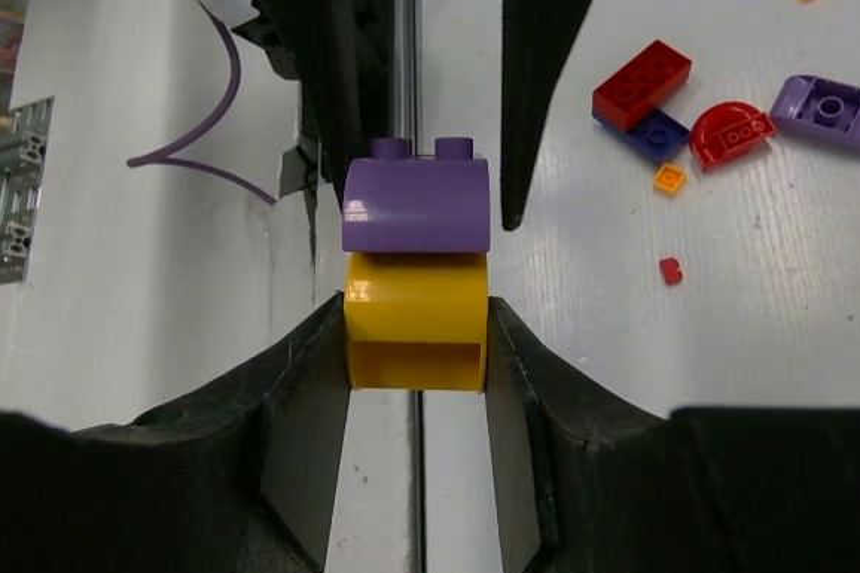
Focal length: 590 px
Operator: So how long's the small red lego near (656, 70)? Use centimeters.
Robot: about 7.0cm
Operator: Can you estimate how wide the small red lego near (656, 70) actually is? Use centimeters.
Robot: about 3.5cm
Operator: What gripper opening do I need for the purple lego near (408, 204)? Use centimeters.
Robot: about 2.1cm
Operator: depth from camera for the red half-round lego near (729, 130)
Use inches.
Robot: about 15.0in
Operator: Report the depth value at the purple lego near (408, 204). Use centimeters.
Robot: about 12.5cm
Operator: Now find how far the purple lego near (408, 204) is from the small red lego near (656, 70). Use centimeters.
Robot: about 33.5cm
